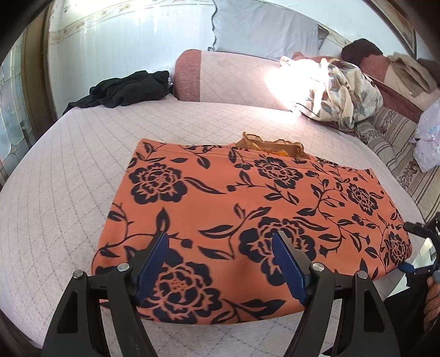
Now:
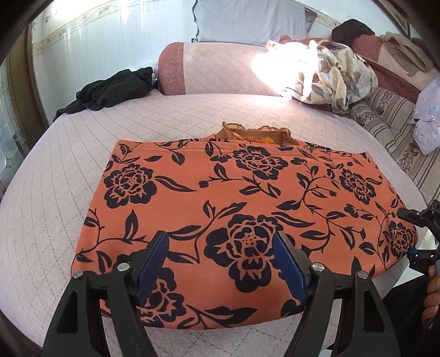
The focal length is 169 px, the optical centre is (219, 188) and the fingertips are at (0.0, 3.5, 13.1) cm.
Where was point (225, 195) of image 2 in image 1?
[252, 199]
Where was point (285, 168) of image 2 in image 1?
[301, 179]
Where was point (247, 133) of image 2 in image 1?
[264, 144]
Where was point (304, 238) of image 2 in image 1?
[322, 239]
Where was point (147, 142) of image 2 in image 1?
[171, 144]
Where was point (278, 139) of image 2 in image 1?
[291, 152]
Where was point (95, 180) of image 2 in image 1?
[114, 175]
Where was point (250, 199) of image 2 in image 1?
[274, 205]
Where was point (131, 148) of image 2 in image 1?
[156, 148]
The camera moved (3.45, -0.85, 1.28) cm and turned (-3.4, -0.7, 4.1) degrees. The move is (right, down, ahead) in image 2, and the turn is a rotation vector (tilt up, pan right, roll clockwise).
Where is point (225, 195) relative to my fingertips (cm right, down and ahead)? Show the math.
Match in image 1: (252, 199)
Lens distortion: small
With the camera's turn undone = (252, 199) rotated by (3.4, 0.7, -4.1) degrees = (254, 187)
Disparity in x = 254 - 225 = 29 px
Pixels from centre = 254 - 219 = 35 px
Depth = (focal length * move right - pixels from centre * move ahead) / disparity = (169 * 3.45 - 35 * 1.28) / 29 = (583.05 - 44.8) / 29 = 538.25 / 29 = 18.6 cm
Right of the camera = (x - centre x) * depth / focal length = (225 - 219) * 18.6 / 169 = 0.7 cm
Down from the camera = (y - centre y) * depth / focal length = (195 - 188) * 18.6 / 169 = 0.8 cm
Offset = (right, down, depth) - fingertips = (0.7, 0.8, 18.6) - (0.0, 3.5, 13.1) = (0.7, -2.7, 5.5) cm
Between the fingers? no
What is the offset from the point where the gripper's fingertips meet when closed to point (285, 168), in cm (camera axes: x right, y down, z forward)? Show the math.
Match in image 1: (301, 179)
Lens distortion: too large to triangulate
Depth: about 22.3 cm
Right of the camera: about 9.2 cm
Down from the camera: about -2.7 cm
Offset = (right, down, depth) - fingertips = (9.2, -2.7, 22.3) - (0.0, 3.5, 13.1) = (9.2, -6.2, 9.2) cm
Between the fingers? no
